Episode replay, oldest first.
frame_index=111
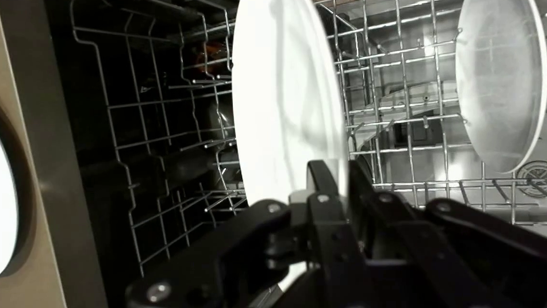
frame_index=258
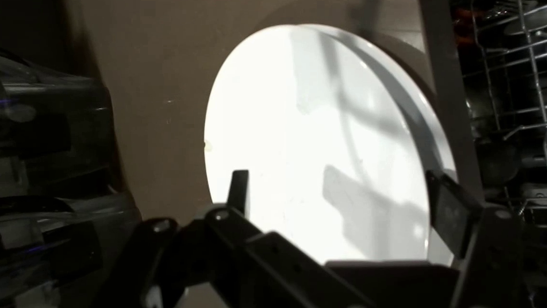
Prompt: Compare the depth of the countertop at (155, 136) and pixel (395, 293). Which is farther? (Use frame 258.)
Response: the countertop at (155, 136)

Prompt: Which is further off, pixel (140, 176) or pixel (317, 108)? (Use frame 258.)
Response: pixel (140, 176)

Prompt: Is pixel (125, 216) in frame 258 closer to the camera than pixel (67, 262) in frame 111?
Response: no

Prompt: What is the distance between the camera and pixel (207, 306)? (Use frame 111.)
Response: 85 millimetres

